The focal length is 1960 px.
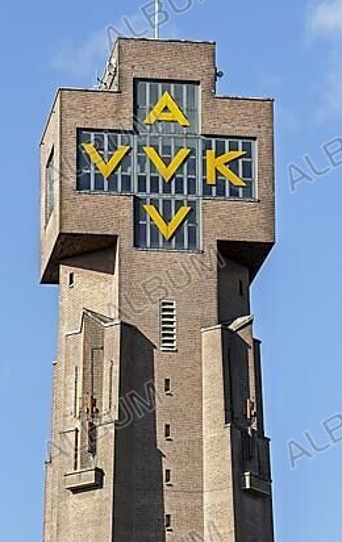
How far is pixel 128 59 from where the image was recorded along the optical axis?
7109cm

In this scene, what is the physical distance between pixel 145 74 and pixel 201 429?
43.6ft

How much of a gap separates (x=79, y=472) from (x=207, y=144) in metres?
13.2

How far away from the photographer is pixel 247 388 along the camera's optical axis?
68253mm

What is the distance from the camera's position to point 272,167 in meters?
71.0

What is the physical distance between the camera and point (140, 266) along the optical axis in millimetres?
68576

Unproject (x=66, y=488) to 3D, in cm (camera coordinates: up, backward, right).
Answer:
(-735, -6599, -353)

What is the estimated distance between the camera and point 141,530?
214 feet

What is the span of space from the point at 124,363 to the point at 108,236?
15.8 feet

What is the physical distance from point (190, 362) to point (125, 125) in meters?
9.02

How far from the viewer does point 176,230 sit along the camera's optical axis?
6942cm

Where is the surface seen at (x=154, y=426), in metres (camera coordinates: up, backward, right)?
(-5.32, -66.72, -0.56)

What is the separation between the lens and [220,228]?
228ft

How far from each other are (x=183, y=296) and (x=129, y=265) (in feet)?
7.16

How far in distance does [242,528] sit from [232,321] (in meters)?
7.82

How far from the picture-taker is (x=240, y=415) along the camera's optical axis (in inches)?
2657

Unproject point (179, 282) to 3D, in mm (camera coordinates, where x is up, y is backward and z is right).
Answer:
(-391, -68568, 299)

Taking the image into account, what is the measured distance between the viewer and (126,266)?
68.4 meters
